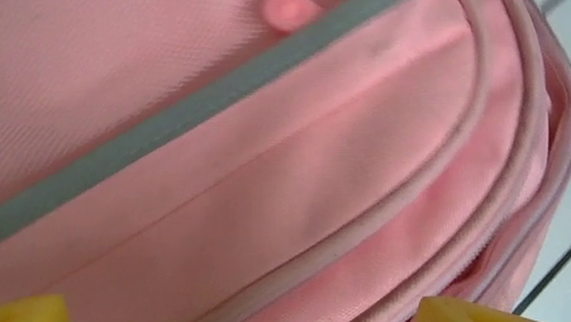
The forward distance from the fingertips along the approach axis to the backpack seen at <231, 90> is 6.8 cm.
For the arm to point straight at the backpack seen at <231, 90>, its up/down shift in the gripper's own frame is 1.9 cm up.
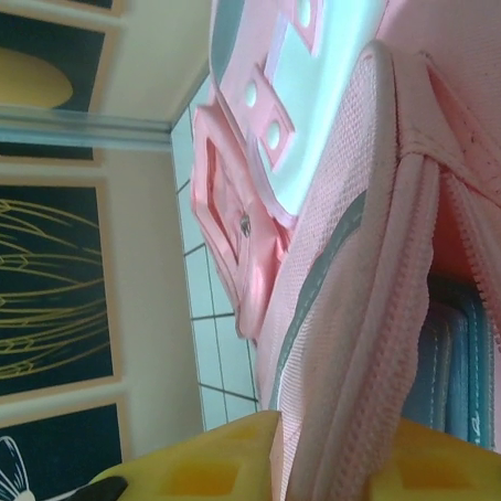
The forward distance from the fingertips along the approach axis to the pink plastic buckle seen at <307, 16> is 12.7 cm.
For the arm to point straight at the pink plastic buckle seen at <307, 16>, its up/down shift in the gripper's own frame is 8.5 cm up.
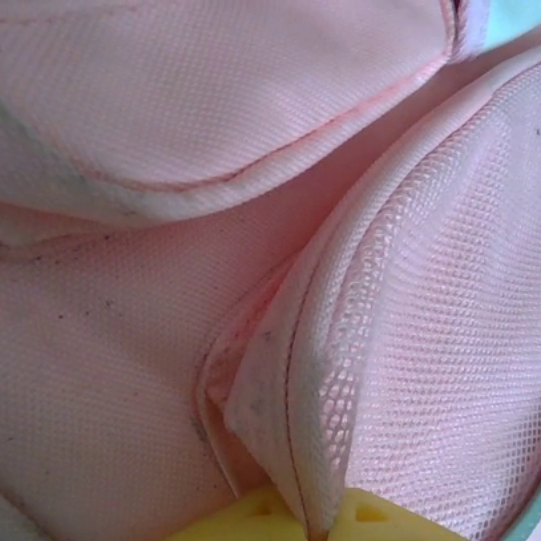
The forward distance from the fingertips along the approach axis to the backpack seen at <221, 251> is 1.9 cm.
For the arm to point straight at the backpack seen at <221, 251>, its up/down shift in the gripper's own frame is 4.2 cm up.
